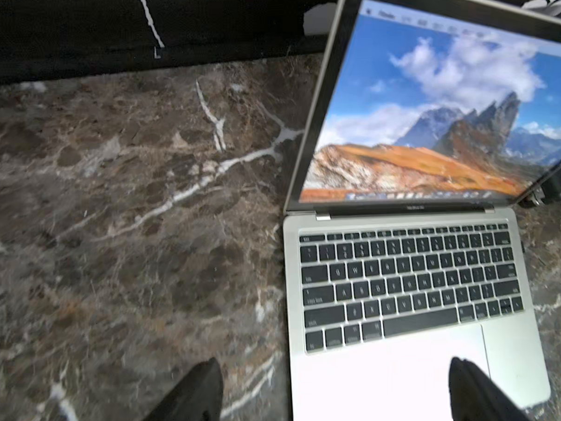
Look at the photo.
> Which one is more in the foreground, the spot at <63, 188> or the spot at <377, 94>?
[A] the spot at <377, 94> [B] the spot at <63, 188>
A
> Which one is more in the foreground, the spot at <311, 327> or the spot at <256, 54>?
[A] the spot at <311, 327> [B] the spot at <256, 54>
A
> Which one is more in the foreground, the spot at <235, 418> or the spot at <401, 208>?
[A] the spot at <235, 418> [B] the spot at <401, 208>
A
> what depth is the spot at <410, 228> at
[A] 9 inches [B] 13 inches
B
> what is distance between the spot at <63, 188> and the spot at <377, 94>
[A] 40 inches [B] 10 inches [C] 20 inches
B
